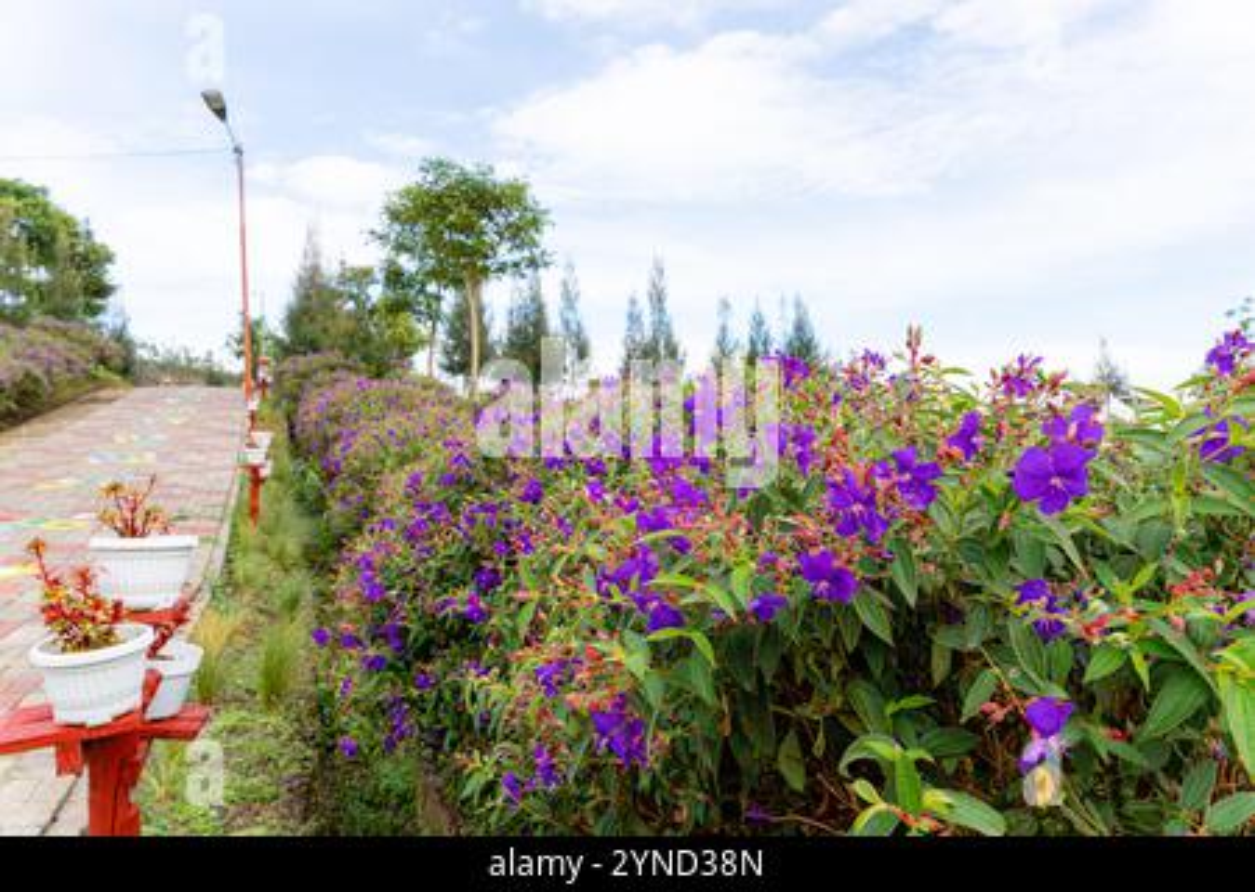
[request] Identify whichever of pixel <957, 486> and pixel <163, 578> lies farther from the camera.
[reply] pixel <163, 578>
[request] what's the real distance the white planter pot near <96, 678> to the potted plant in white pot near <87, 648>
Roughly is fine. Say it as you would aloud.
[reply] eight centimetres
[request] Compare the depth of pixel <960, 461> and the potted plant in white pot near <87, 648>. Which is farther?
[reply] the potted plant in white pot near <87, 648>
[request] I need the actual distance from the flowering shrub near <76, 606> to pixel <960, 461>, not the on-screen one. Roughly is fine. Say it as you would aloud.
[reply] one hundred eighty-eight centimetres
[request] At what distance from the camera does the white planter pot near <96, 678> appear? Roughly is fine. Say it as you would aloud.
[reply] two hundred fourteen centimetres
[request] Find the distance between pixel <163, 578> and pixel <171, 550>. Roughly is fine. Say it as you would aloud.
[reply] eight centimetres
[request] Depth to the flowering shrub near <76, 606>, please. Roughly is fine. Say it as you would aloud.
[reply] two hundred sixteen centimetres
